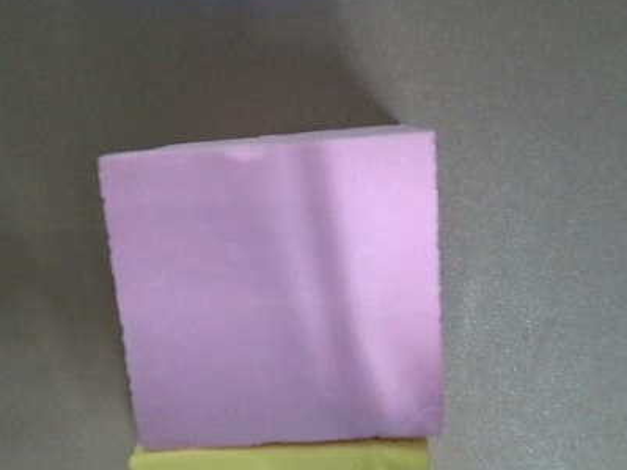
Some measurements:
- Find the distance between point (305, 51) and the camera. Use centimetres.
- Around 16.3 cm.
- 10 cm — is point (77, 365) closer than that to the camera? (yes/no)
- No.
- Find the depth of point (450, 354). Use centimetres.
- Around 17.6 cm.
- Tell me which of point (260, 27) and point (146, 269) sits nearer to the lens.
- Point (146, 269).
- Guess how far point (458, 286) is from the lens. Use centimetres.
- Around 17.2 cm.
